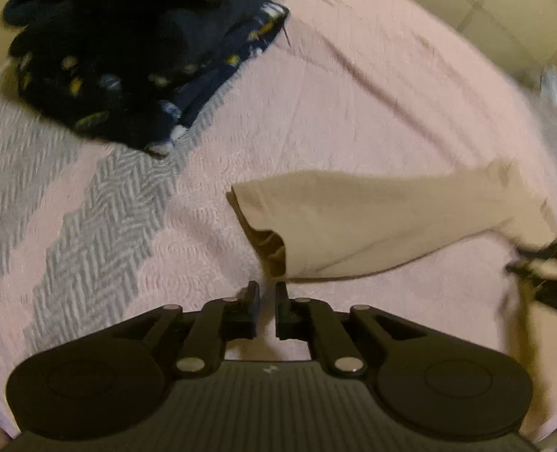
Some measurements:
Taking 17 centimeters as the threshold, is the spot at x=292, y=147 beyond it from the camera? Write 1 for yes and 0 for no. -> 1
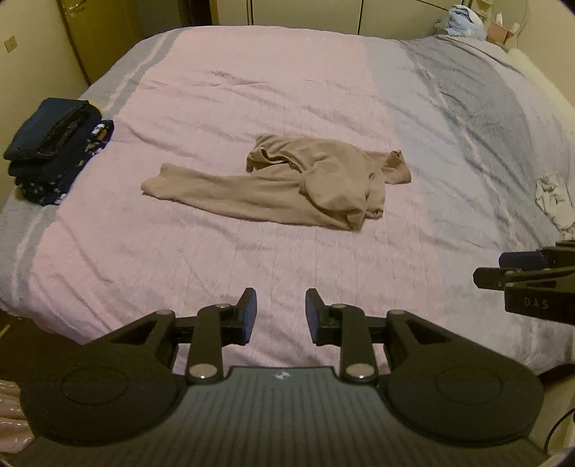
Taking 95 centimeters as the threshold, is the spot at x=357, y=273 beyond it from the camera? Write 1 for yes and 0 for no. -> 0
